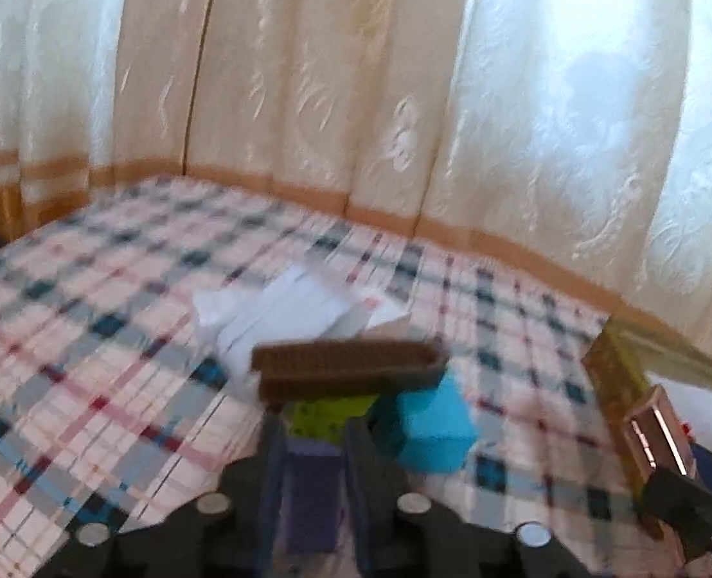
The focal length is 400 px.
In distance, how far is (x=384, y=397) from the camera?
0.615 feet

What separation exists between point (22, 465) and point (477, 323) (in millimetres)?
342

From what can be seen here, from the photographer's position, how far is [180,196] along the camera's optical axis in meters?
0.434

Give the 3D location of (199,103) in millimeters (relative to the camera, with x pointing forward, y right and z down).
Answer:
(430, -189, -241)

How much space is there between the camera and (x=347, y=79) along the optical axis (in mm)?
396

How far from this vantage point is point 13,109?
0.442 meters

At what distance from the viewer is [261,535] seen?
2.63 inches

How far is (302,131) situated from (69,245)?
28.3 centimetres

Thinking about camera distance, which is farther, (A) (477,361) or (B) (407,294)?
(B) (407,294)

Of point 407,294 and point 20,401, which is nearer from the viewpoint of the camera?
point 20,401

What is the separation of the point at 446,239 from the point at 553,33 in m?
0.290

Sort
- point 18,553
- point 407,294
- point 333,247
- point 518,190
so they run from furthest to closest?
point 518,190 > point 333,247 > point 407,294 > point 18,553

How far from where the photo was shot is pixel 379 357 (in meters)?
0.184

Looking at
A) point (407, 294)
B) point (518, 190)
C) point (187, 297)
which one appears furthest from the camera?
point (518, 190)

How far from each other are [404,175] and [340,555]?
38.1 centimetres

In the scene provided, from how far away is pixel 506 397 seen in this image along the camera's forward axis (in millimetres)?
255

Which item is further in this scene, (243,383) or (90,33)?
(90,33)

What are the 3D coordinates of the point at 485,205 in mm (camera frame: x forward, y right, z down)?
(442, 154, -101)

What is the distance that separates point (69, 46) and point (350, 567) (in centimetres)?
66.6

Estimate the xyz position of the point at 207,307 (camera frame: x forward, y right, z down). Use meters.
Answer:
(0.225, -0.089, 0.011)

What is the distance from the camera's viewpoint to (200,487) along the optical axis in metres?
0.147

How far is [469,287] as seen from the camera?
0.395 metres

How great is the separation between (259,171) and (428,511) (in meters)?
0.463
